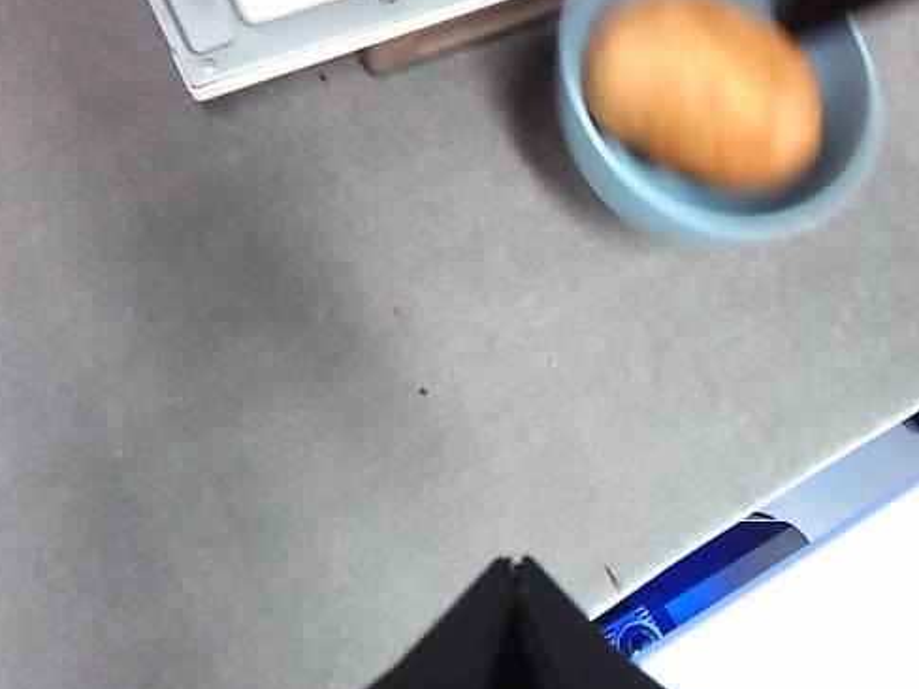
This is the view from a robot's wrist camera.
Operator: If the orange-brown potato were slid straight up to the top edge of the photo, would it still be in the left half?
Robot: no
Operator: If only the orange-brown potato can be moved, which way, left or right, should it go in the camera image to line up with the gripper?
Robot: left
